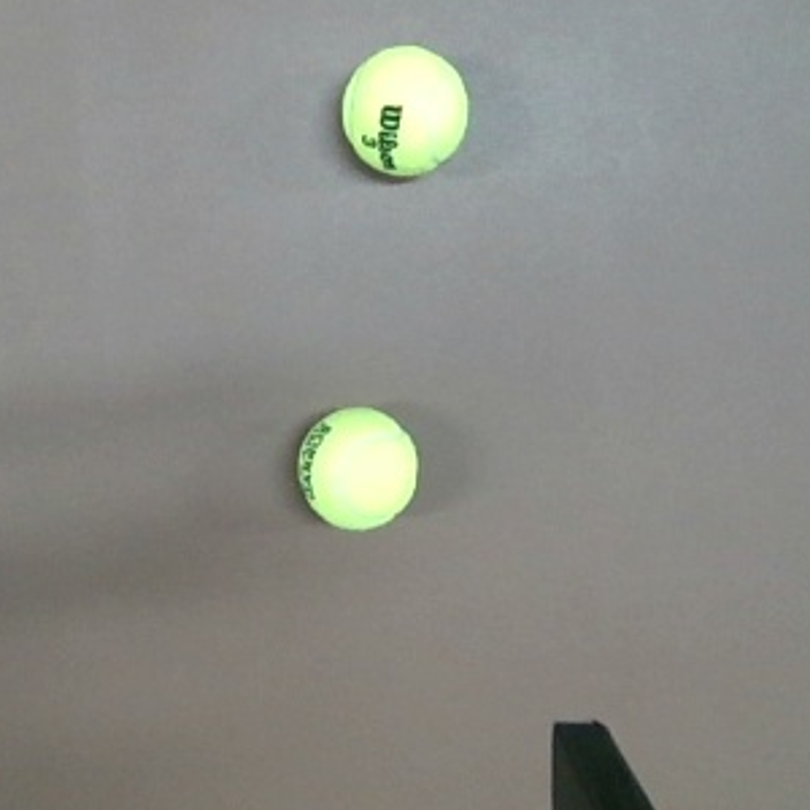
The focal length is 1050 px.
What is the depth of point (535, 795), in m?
0.649
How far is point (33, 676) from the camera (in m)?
0.639
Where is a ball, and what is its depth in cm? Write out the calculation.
Pixel: (406, 103)
Opposite edges: (405, 47), (405, 176)
Span in the image = 176 - 47 = 129 px
Actual span ≈ 6.7 cm
Distance from the camera = focal length * actual span / span in the image = 1050 * 6.7 / 129 = 54.5 cm
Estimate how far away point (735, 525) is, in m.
0.627
